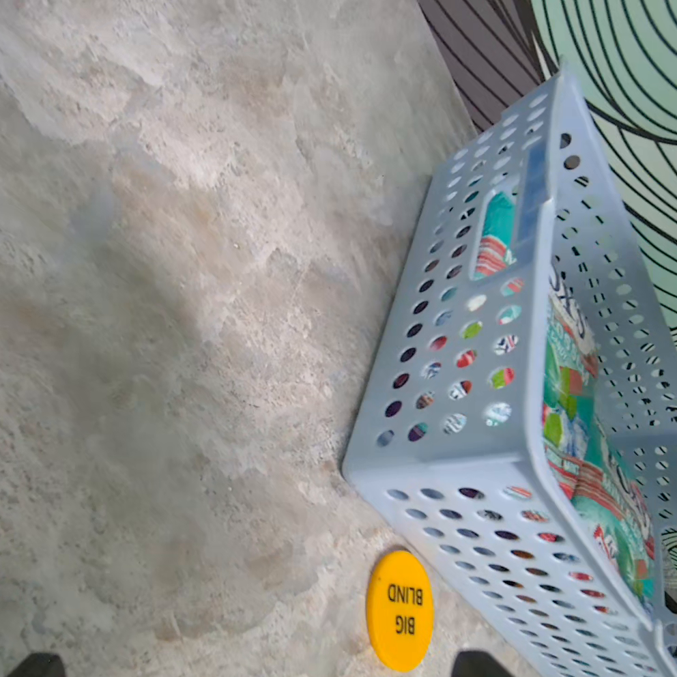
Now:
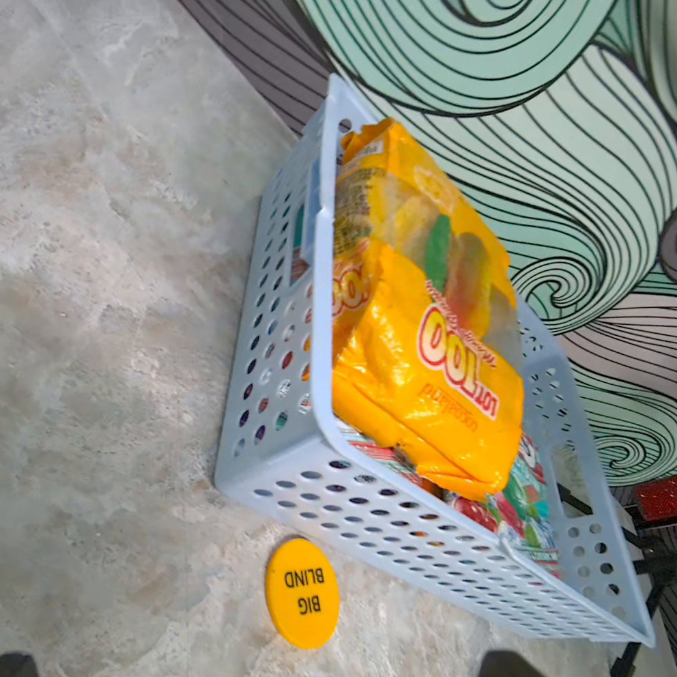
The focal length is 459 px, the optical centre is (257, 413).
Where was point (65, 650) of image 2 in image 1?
[181, 601]
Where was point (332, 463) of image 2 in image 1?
[509, 488]
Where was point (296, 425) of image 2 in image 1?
[478, 434]
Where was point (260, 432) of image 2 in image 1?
[418, 429]
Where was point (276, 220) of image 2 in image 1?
[455, 205]
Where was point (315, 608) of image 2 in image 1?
[410, 630]
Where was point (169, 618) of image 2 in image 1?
[278, 598]
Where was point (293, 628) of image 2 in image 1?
[386, 644]
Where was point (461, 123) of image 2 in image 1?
[661, 149]
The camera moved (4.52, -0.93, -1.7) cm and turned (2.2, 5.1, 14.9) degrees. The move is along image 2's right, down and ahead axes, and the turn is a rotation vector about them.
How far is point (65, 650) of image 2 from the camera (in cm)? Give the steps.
In image 1: (181, 601)
Lens distortion: small, but non-square pixels can throw off triangulation
Depth ≈ 15.7 cm
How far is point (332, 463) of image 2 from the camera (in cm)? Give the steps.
In image 1: (509, 488)
Lens distortion: small
With the camera's turn undone = (509, 488) rotated by (-2.2, -5.1, -14.9) degrees = (472, 443)
Shift in x = 472 - 332 = 140 px
Pixels from centre = 472 - 257 = 215 px
Depth = (focal length × move right - pixels from centre × move ahead) / shift = (459 × 4.52 - 215 × (-1.7)) / 140 = (2074.68 - (-365.5)) / 140 = 2440.18 / 140 = 17.4 cm
